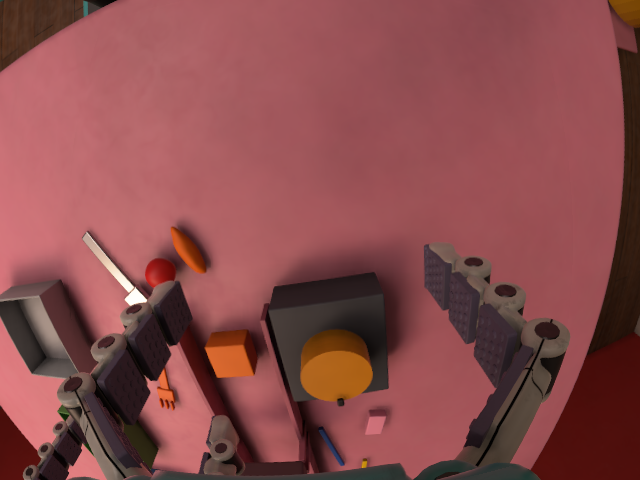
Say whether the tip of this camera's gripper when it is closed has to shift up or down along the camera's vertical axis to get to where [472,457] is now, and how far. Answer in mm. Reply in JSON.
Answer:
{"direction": "down", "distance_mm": 25}

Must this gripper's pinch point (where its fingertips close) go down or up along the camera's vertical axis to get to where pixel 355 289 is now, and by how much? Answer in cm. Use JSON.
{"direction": "down", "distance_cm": 2.7}

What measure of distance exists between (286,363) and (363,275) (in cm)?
12.3

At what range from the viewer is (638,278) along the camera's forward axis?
4.225ft

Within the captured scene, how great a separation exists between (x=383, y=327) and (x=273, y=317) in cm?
10.7

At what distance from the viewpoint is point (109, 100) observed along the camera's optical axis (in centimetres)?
26.8

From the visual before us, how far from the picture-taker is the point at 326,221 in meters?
0.32

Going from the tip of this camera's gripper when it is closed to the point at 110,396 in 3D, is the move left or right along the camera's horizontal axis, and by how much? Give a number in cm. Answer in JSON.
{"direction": "left", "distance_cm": 5.9}

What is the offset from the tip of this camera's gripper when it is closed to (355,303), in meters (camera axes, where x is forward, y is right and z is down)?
(0.146, 0.042, 0.038)

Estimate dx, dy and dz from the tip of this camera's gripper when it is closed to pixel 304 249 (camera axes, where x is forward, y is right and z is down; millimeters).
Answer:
(181, -7, -11)

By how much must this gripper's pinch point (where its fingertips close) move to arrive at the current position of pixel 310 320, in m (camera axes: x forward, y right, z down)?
(0.151, 0.000, 0.056)

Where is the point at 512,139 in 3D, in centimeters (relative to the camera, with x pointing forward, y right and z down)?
(29.2, 20.7, -10.8)

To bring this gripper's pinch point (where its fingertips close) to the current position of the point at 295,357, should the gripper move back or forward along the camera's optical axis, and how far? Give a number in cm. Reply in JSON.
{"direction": "forward", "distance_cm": 16.6}

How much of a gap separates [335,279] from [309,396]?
0.14 metres

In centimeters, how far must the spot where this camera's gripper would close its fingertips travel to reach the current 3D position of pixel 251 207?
18.3

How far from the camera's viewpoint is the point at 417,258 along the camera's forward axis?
33.5cm

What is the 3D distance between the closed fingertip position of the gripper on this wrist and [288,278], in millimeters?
194

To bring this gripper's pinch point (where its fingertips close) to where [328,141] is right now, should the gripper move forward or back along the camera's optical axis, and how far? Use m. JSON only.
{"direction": "forward", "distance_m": 0.145}

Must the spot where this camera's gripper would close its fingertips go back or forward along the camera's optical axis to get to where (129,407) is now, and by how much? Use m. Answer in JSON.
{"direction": "back", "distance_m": 0.062}

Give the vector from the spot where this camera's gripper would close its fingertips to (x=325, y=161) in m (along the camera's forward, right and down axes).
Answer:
(0.151, 0.014, -0.095)
